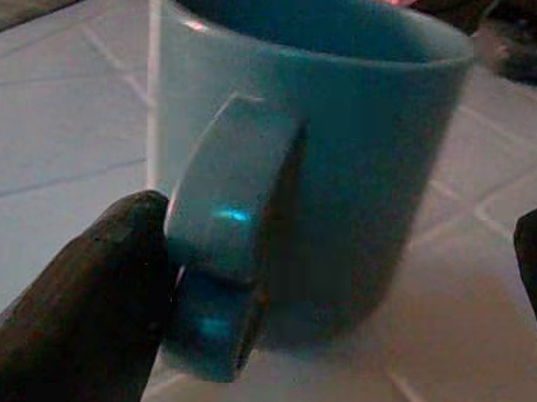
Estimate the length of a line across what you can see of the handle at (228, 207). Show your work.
Physical size: about 5.0 cm
Edge pixels: (188, 370), (255, 101)
Size in pixels = sqrt((255 - 188)^2 + (370 - 101)^2) = 277 px
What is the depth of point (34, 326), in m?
0.060
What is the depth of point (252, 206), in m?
0.080
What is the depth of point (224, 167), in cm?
8.4
